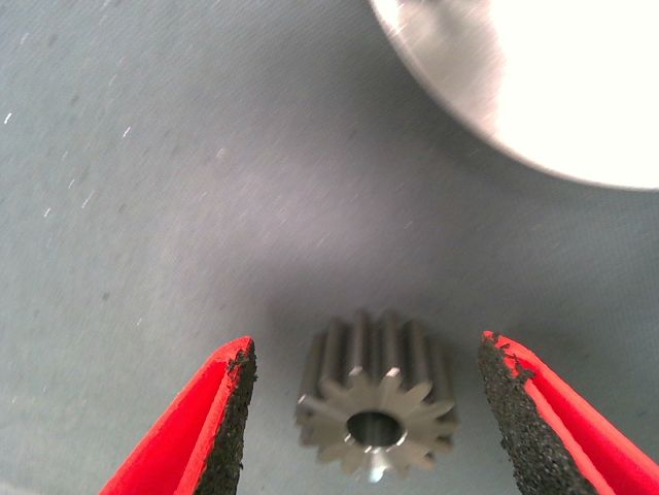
1. How far is the smaller gear near (377, 407) from me, looking through this camera (m)? Digits only.
0.096
2. For this image, determine the depth of the spot at (80, 79). Measure in m. Digits only.
0.091
3. From the camera, how far is the spot at (283, 190) (m)? Digits only.
0.099
4. In the actual world, the smaller gear near (377, 407) is how far from the spot at (80, 79) (m)? Digits only.
0.104
5. The spot at (291, 326) is how far from the camera (m)? Digits only.
0.117
6. What's the distance to the spot at (172, 275) from the camera position (m)? Digits only.
0.113
